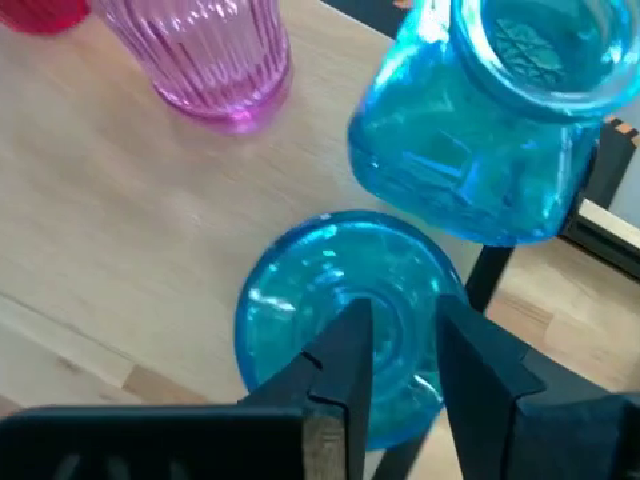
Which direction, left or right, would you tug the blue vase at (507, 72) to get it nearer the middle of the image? left
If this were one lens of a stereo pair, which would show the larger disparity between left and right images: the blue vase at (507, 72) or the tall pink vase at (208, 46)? the blue vase
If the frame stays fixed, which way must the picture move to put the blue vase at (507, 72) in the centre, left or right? left
